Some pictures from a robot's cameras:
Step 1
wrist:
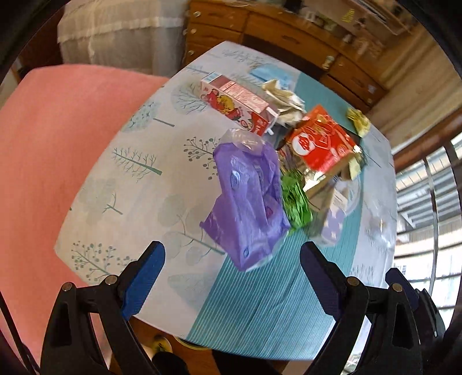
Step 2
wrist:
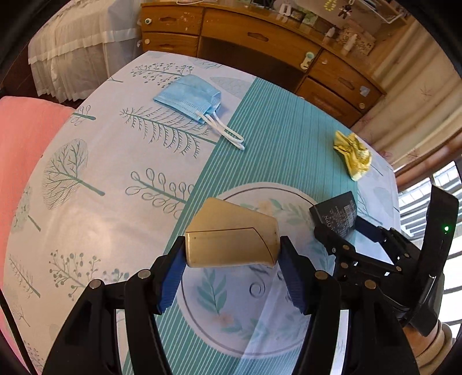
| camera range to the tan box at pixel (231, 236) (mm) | 104 |
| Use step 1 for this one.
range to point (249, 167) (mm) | 185 |
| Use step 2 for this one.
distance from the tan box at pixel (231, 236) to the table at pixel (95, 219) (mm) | 146 |
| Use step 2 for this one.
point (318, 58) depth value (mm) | 481 |
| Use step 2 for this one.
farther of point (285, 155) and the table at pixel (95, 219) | point (285, 155) |
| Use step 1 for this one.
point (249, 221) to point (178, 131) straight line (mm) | 186 |
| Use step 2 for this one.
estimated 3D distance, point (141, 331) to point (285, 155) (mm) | 231 |
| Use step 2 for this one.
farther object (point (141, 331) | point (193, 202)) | point (193, 202) |
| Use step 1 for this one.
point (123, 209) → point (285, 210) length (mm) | 216 |
